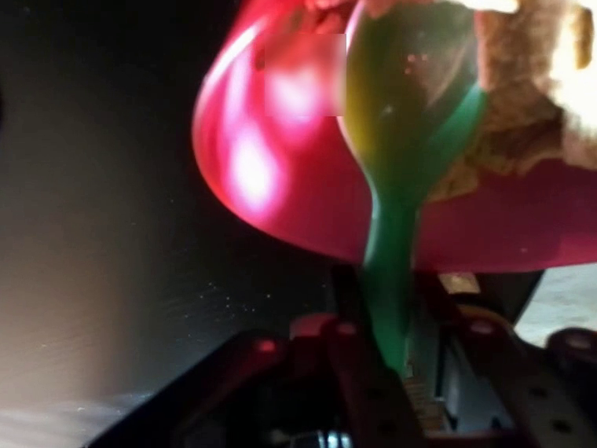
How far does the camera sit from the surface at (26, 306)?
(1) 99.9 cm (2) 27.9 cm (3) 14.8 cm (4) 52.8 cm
2
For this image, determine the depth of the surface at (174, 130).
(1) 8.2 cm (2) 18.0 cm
2
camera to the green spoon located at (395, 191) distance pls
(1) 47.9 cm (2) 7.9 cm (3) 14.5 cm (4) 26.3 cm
3
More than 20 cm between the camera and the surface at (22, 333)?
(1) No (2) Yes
2
